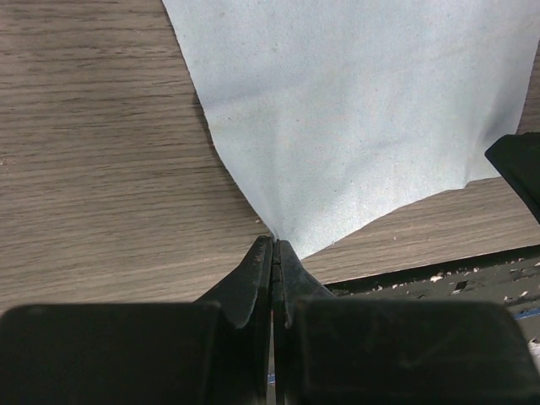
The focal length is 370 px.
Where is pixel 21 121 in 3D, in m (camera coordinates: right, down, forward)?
(-0.076, -0.025, 0.112)

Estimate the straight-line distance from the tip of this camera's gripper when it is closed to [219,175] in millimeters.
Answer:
36

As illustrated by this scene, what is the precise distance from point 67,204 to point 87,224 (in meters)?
0.010

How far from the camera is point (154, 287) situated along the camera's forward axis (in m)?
0.161

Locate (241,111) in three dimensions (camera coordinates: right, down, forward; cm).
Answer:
(-1.0, -3.2, 12.9)

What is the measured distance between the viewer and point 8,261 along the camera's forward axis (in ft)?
0.445

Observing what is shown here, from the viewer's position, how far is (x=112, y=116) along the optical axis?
0.389ft

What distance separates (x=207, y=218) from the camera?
0.490ft

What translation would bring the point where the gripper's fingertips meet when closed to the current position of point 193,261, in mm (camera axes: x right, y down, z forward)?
(-34, 7, 10)

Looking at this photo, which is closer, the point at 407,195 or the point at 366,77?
the point at 366,77

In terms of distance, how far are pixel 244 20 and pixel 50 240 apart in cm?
10.4

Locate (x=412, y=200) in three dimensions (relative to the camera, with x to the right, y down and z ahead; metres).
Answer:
(0.069, -0.001, 0.176)

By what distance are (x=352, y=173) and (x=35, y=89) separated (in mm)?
117

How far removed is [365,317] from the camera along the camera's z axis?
0.110 feet

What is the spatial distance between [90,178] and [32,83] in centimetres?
3.4

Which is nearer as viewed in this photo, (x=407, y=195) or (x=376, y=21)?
(x=376, y=21)

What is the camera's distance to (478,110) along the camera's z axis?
0.513 ft

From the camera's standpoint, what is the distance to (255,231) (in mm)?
160

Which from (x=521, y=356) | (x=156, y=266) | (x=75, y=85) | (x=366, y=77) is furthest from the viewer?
(x=156, y=266)

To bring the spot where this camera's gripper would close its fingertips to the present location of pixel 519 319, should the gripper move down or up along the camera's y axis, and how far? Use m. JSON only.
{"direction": "down", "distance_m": 0.070}

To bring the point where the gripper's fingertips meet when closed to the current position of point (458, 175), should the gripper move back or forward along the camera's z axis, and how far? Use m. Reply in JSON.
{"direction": "forward", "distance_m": 0.026}

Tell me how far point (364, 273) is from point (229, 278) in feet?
0.378

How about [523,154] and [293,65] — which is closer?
[293,65]

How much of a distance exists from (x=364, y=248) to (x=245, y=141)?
0.289 feet

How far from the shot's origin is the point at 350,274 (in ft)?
0.633

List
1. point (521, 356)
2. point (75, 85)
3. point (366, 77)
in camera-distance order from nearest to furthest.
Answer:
1. point (521, 356)
2. point (75, 85)
3. point (366, 77)

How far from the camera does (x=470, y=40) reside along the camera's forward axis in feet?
0.452
